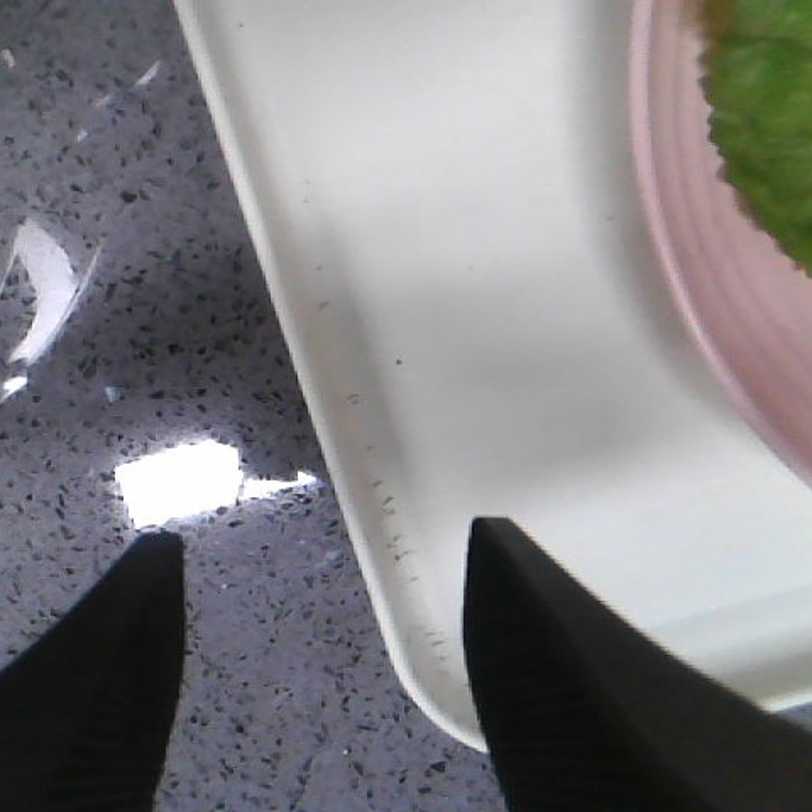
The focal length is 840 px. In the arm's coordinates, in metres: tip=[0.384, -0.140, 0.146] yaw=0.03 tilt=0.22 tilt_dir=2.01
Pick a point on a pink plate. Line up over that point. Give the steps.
Pink plate: at (792, 354)
Where the gripper would land: (336, 468)
Gap right in the image ~ 0.090 m
Gap up in the image ~ 0.026 m
Image right, in the arm's axes = (cos(yaw), sin(yaw)) = (cos(0.03), sin(0.03)) = (1.000, 0.030)
Image up, in the arm's axes = (-sin(yaw), cos(yaw)) = (-0.030, 1.000)
Move = gap right * image right + gap up * image up = 0.090 * (1.000, 0.030) + 0.026 * (-0.030, 1.000) = (0.089, 0.029) m
Goal = tip + move = (0.384, -0.140) + (0.089, 0.029) = (0.473, -0.111) m
Distance to move = sqrt(0.089**2 + 0.029**2) = 0.094 m
Lined up to begin with (within 0.02 m)? 0.094 >= 0.02, so no
